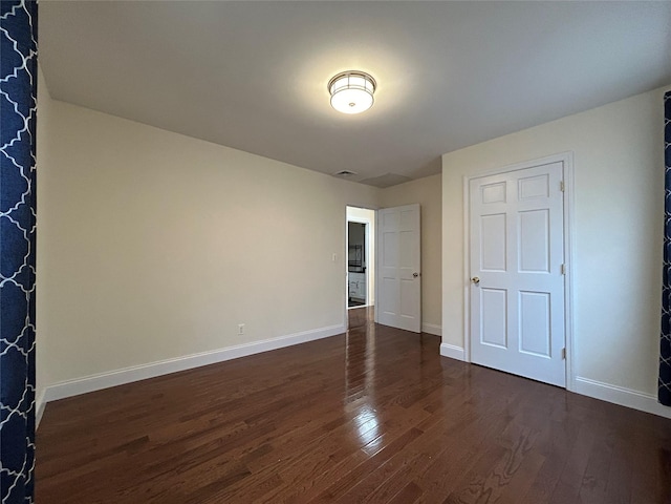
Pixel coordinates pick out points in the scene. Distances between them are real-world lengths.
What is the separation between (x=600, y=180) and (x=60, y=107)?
4713 mm

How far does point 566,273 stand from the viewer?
8.46ft

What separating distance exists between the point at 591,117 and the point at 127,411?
462 centimetres

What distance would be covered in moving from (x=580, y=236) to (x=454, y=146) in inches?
61.3

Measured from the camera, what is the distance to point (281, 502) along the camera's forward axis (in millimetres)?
1381

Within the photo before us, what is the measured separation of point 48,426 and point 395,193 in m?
4.96

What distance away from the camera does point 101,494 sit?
1.43 meters

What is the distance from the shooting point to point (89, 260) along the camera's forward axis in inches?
98.9

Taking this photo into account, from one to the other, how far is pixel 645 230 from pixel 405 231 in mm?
2882

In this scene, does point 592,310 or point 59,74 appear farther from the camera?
point 592,310

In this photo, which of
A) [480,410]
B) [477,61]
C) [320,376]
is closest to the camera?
[477,61]

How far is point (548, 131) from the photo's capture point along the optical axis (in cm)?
269

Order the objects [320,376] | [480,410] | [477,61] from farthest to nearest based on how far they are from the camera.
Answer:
[320,376] → [480,410] → [477,61]

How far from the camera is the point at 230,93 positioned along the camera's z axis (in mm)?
2244

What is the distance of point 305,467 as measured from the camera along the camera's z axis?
5.29 feet

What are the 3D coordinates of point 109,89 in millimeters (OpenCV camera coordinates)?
(-1789, -1283, 2205)

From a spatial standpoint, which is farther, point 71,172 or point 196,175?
point 196,175

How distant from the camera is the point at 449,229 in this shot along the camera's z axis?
3455 millimetres

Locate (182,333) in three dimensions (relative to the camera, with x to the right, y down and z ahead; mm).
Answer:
(-1650, 879, 3012)

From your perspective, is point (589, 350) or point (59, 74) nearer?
point (59, 74)

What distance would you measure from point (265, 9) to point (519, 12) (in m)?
1.35

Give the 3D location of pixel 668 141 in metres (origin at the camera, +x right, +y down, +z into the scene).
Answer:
(2.42, -0.81, 2.03)

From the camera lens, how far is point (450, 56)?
5.89ft
